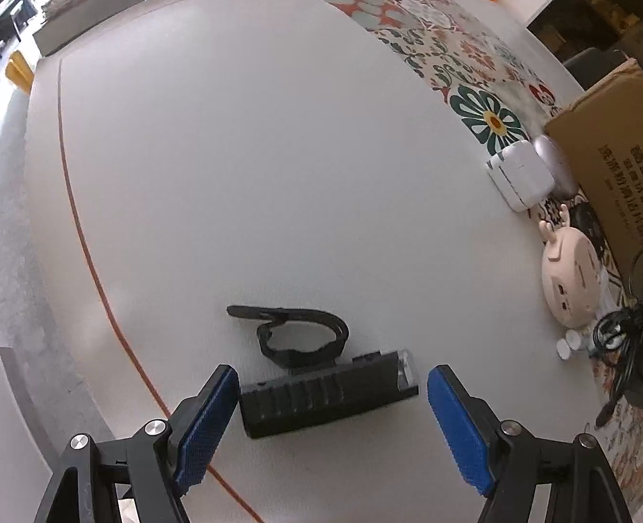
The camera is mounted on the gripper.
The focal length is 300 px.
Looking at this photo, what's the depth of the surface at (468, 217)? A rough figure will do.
Roughly 0.17 m.
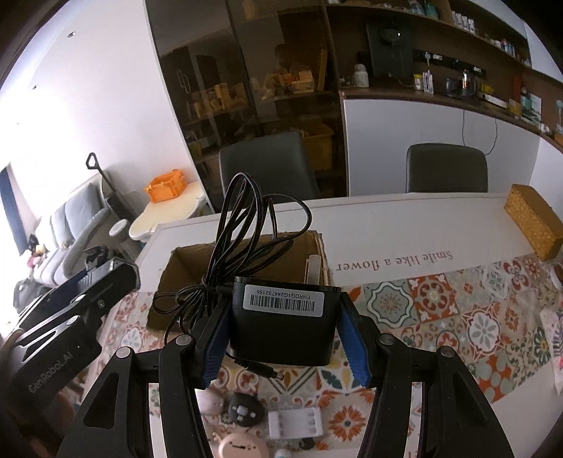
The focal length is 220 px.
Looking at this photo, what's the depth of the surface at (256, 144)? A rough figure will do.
Roughly 0.83 m.
